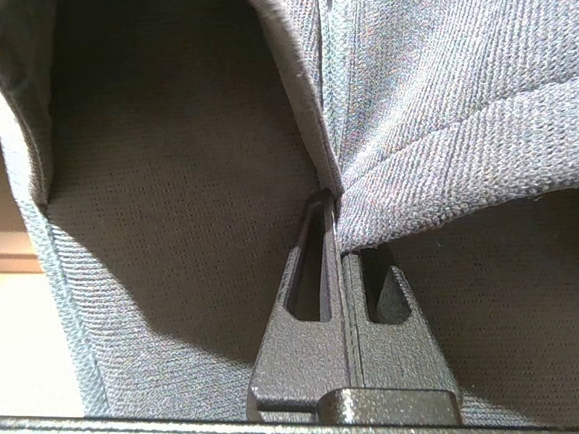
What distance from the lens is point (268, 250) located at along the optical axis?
0.163 metres

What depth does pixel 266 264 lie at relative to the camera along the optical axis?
0.535 feet

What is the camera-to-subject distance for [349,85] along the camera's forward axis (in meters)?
0.160

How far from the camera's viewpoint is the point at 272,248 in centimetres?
16.4
